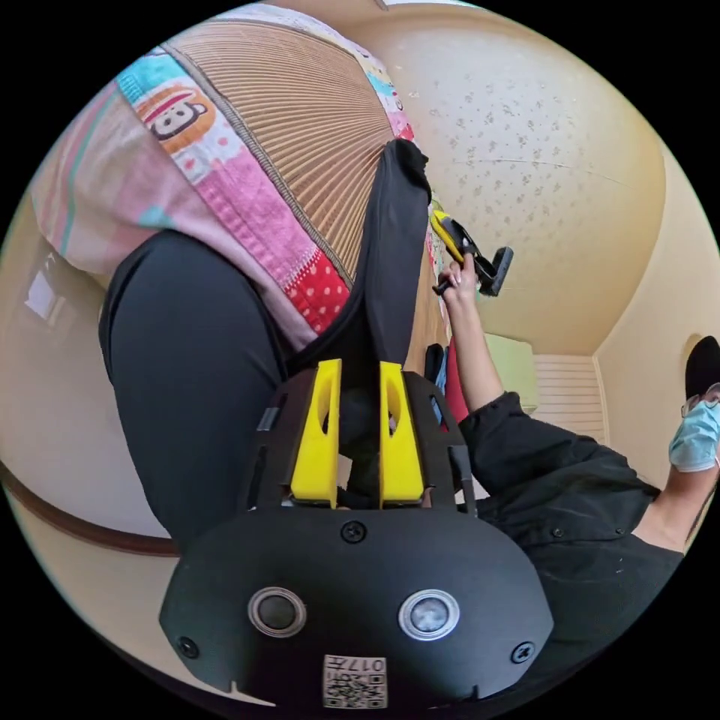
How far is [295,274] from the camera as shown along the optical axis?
0.202 m

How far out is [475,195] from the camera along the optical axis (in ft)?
4.210

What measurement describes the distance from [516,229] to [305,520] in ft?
7.896

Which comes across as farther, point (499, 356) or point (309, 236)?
point (499, 356)

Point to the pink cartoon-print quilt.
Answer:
[217,172]

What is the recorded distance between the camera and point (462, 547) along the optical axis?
4.1cm

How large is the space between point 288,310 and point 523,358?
3.402m

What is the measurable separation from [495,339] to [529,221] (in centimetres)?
175.3

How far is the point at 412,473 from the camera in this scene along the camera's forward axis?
0.226 feet

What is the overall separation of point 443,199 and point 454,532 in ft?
7.055

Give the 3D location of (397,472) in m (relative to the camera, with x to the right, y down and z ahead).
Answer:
(0.012, 0.037, 0.069)

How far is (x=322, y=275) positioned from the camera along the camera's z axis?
0.232 metres

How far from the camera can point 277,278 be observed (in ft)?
0.614

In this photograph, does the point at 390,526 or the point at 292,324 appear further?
the point at 292,324

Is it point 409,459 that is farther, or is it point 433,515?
point 409,459

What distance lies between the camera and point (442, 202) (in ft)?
4.709

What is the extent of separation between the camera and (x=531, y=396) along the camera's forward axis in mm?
2357

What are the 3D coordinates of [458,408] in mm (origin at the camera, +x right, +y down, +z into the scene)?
(398, 162, 823)
